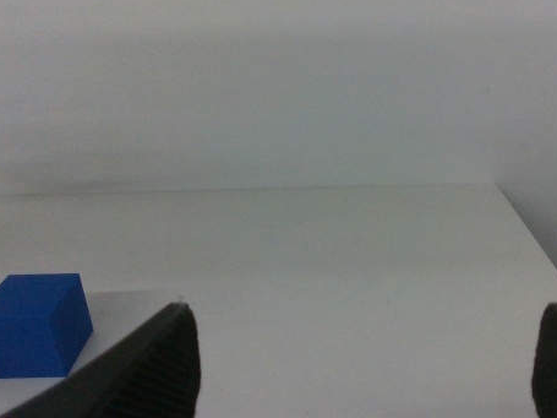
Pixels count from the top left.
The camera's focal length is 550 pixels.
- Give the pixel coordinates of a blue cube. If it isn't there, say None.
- (31, 326)
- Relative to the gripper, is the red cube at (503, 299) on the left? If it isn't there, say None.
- None
